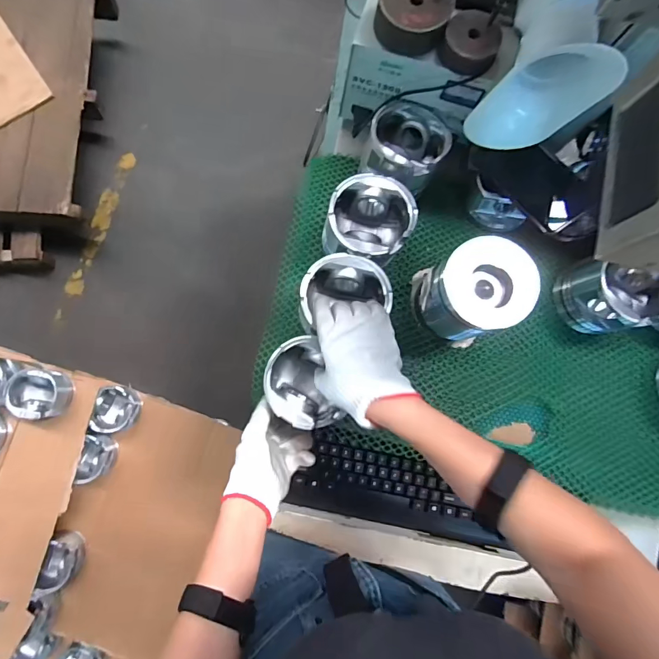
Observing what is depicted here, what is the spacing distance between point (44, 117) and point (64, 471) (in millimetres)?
1058

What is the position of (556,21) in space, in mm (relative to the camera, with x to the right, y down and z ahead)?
(254, -351, 495)

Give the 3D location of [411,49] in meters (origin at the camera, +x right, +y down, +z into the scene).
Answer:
(0.100, -0.359, 0.534)

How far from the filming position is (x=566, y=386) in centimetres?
62.7

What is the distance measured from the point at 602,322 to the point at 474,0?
0.455 metres

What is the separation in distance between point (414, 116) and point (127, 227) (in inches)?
47.68

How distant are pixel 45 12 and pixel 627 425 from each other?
74.96 inches

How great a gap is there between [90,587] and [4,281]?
0.985 meters

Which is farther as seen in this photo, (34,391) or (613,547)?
(34,391)

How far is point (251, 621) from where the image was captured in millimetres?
373

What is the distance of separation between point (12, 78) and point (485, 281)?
155.5cm

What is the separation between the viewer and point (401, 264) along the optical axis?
24.41 inches

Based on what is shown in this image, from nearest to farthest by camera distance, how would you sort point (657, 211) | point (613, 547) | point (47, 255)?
point (657, 211)
point (613, 547)
point (47, 255)

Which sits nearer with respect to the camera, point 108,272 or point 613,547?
point 613,547

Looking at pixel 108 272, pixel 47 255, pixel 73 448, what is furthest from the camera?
pixel 108 272

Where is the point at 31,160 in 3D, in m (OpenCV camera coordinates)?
(-0.910, -0.512, 1.131)

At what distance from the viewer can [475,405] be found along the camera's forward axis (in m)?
0.599

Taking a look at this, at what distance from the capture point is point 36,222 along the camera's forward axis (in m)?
1.199

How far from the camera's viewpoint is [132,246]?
4.781ft

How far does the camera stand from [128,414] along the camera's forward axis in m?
0.948

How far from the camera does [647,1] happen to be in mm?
292

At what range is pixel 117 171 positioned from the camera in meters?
1.379
